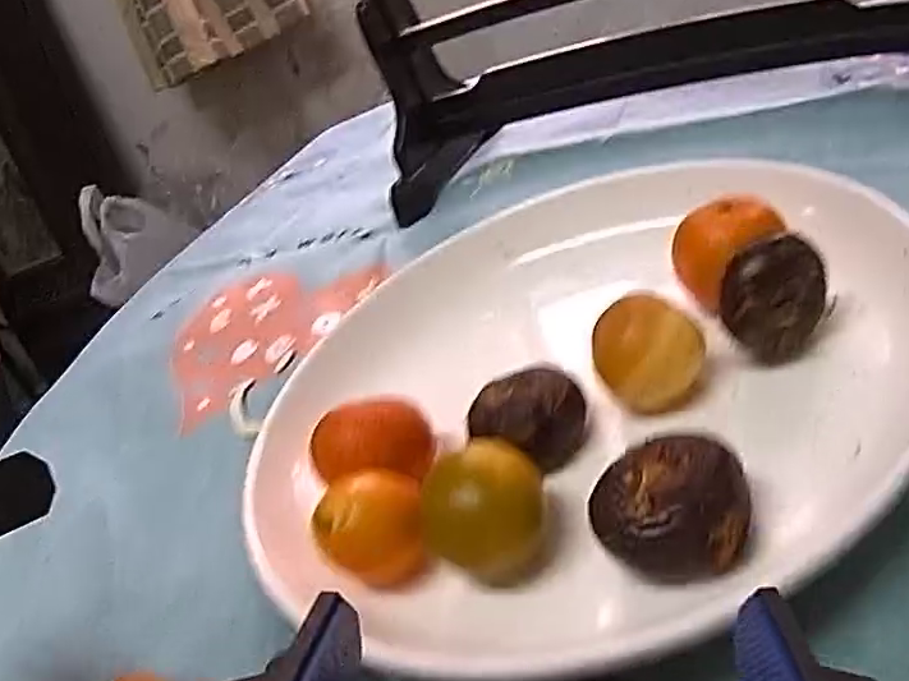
Please work out how wide the dark fruit located at 666,510 is.
=> roughly 4.4 cm
For this image, determine the depth of the white plate.
=> roughly 22.9 cm
